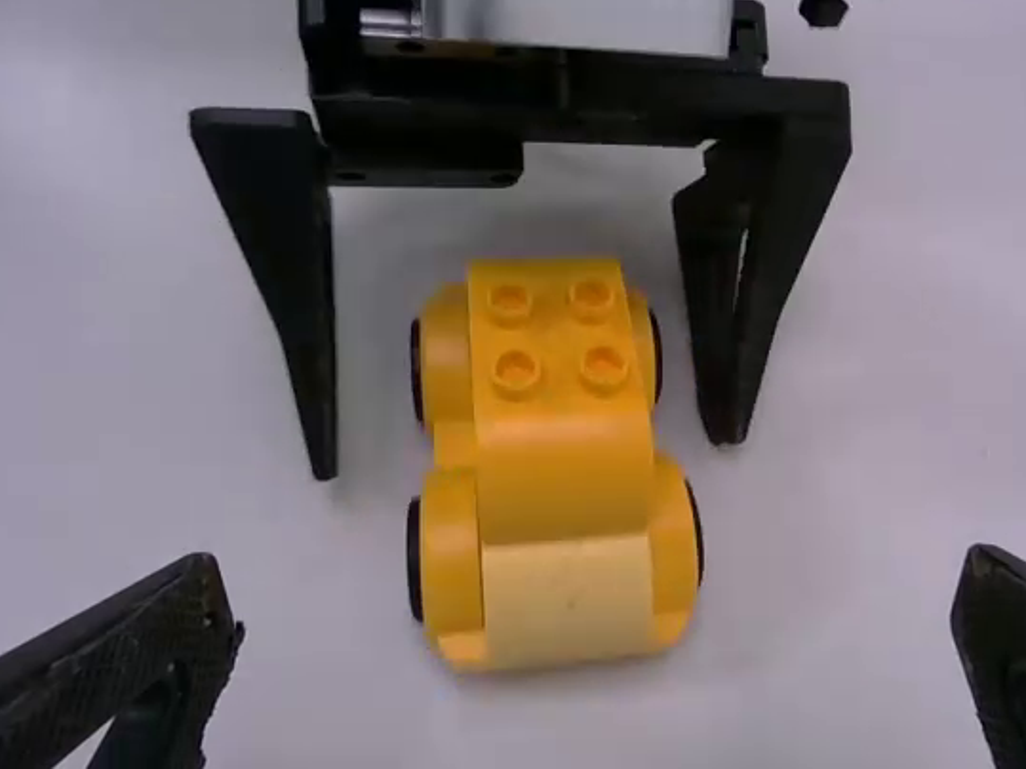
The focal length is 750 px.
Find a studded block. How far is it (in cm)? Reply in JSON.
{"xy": [514, 368], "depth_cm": 15.0}
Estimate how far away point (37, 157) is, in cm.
24.6
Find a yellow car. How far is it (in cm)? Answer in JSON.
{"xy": [560, 482], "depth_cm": 13.9}
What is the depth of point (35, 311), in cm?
21.0
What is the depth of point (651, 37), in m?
0.11
